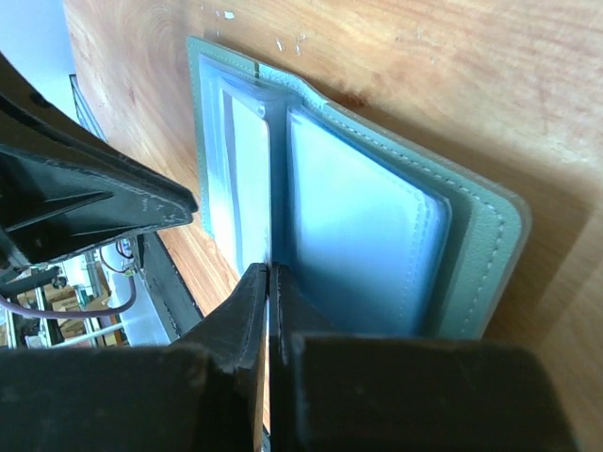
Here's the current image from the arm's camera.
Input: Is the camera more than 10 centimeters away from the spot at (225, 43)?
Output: Yep.
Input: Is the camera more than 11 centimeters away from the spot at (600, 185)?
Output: Nope.
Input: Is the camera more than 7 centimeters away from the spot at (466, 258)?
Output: Yep.
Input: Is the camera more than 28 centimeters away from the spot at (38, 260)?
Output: Nope.
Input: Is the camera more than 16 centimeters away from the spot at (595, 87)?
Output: Nope.
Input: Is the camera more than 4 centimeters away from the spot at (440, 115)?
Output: Yep.
